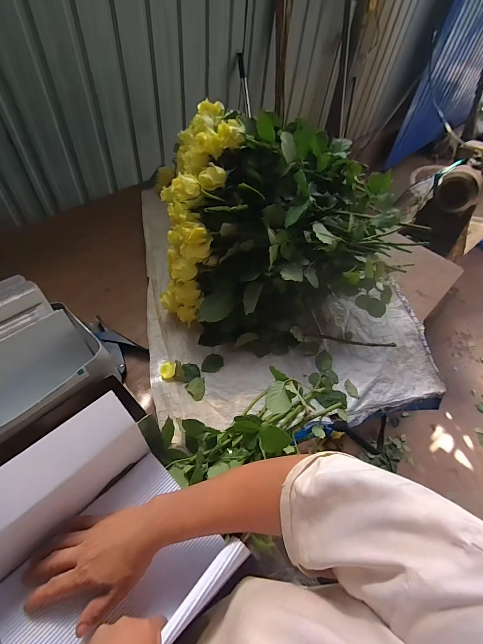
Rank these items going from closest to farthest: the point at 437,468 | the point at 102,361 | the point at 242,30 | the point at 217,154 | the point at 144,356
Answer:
the point at 102,361 → the point at 217,154 → the point at 144,356 → the point at 242,30 → the point at 437,468

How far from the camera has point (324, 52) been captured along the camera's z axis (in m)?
1.560

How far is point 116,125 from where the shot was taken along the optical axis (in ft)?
3.422

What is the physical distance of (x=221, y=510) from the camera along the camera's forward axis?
308 millimetres

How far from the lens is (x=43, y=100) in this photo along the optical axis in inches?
33.19

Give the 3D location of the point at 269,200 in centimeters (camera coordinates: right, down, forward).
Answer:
(5.2, -22.9, 58.1)

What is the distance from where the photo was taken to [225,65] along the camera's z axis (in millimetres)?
1191

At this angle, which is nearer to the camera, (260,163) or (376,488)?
(376,488)

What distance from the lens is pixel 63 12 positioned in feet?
2.536

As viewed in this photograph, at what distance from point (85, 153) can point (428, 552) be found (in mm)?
1245

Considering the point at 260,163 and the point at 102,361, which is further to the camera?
the point at 260,163

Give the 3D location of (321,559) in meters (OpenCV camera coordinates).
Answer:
(0.065, 0.194, 0.253)

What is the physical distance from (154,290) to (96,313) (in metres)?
0.135

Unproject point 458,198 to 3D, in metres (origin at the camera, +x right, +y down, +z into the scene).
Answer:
(0.924, -0.525, 1.314)

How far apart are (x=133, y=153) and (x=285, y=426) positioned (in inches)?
43.89

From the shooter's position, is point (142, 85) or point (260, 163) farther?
point (142, 85)

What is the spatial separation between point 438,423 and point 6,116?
195.0 cm

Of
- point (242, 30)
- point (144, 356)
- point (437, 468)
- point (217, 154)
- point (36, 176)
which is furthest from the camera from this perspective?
point (437, 468)

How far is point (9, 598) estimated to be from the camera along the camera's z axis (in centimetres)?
32.7

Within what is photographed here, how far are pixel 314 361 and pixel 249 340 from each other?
14.6 cm

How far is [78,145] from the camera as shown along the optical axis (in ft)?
3.226

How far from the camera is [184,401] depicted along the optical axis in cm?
55.3

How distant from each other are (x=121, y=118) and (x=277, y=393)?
1.085 meters
